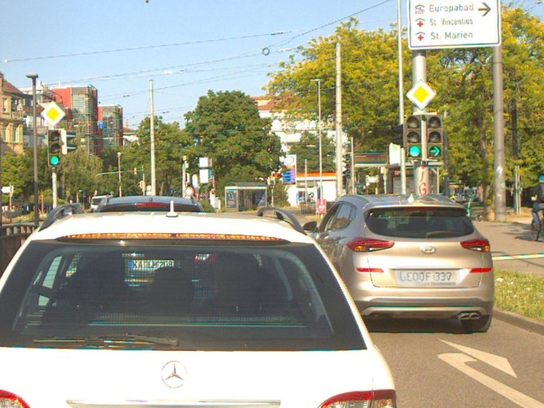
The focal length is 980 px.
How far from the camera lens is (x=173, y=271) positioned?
3454mm

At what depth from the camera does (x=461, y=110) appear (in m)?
51.3

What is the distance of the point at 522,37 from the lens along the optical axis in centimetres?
5108

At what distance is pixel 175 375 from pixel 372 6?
1697 cm

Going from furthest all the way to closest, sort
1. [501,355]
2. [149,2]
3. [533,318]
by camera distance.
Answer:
[149,2] → [533,318] → [501,355]

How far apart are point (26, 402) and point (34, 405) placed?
4 centimetres

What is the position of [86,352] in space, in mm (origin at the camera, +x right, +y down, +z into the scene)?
(-619, 473, 3238)

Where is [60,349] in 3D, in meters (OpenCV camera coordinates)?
(-0.71, 0.47, 3.25)

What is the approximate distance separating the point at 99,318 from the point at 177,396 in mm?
720

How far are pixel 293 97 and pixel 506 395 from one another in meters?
62.8

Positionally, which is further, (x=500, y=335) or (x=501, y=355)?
(x=500, y=335)

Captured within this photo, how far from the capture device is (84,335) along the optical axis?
3358 millimetres

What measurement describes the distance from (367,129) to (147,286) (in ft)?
233

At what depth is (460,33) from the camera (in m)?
19.4

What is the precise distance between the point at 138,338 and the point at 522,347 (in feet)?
28.0

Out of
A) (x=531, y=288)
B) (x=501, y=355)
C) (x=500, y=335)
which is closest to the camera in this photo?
(x=501, y=355)

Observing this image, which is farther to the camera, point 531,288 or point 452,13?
point 452,13

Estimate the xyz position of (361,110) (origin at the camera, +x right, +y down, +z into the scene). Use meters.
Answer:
(6.41, -6.41, 71.76)

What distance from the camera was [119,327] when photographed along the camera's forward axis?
11.3ft

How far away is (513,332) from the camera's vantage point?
12122mm

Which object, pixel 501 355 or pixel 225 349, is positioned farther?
pixel 501 355

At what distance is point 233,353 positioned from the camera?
3.28 m

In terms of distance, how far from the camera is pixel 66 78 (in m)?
22.5
